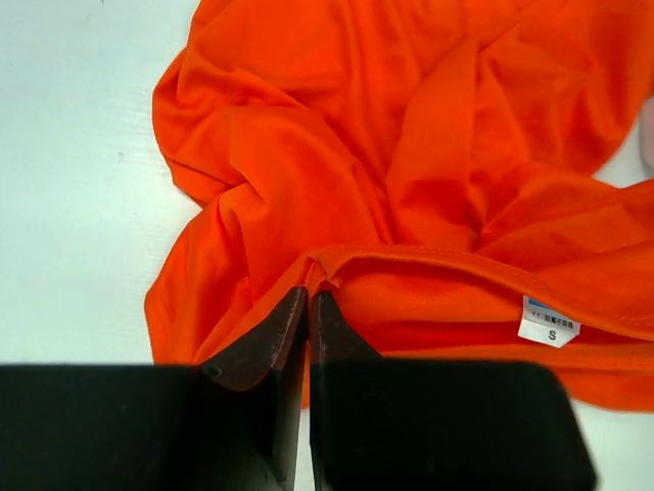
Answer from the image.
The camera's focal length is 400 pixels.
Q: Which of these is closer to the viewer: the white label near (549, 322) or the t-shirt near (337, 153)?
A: the white label
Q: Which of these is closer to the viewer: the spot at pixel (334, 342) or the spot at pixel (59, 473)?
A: the spot at pixel (59, 473)
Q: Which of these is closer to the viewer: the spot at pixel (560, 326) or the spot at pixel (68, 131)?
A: the spot at pixel (560, 326)
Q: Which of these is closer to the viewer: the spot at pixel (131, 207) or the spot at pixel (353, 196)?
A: the spot at pixel (353, 196)
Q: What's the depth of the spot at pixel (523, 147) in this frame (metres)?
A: 0.248 m
